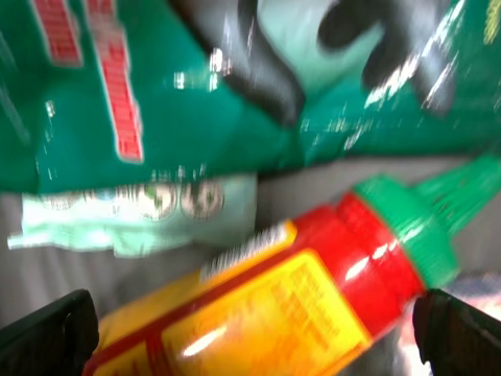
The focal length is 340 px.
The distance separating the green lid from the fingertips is 2.3 in.
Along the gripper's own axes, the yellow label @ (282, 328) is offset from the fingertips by 0.3 in to the right, 0.1 in down and 0.2 in back.
